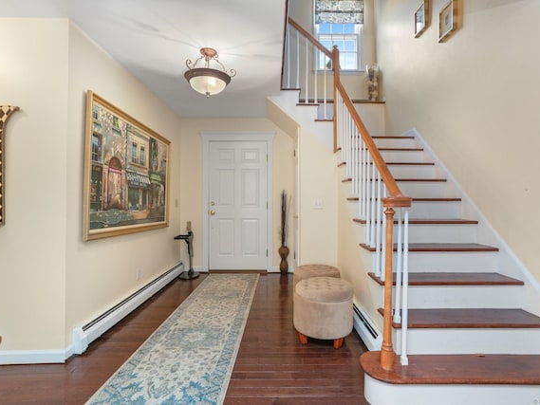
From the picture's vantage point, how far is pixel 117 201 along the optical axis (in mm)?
2589

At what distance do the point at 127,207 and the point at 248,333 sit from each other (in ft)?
5.58

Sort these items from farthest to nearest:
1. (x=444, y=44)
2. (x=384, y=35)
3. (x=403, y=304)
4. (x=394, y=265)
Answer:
(x=384, y=35), (x=444, y=44), (x=394, y=265), (x=403, y=304)

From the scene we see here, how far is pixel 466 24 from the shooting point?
92.3 inches

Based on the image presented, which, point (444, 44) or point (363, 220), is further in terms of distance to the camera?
point (444, 44)

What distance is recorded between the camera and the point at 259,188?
4.24m

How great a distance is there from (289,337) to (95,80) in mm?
2671

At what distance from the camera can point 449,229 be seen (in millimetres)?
2285

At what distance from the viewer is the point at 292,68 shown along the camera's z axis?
4.54 meters

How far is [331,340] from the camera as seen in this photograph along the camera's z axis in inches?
85.7

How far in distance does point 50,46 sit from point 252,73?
1.61m

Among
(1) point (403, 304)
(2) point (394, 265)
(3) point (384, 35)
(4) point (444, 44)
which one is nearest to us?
(1) point (403, 304)

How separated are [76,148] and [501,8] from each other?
3.37m

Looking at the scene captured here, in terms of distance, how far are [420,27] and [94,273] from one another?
4178 millimetres

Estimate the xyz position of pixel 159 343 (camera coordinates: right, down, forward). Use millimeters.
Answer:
(-867, 1119, 2173)

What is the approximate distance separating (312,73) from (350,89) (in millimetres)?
703

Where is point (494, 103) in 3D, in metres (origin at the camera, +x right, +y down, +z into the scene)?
(1.75, -0.77, 2.03)

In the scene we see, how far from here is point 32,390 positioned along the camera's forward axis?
1694 mm

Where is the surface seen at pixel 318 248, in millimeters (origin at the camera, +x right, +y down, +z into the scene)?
(599, 556, 3282)

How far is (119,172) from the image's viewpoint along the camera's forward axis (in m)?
2.61

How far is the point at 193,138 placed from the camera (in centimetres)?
430

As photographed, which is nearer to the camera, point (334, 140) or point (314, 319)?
point (314, 319)

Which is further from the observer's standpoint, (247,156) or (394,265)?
(247,156)
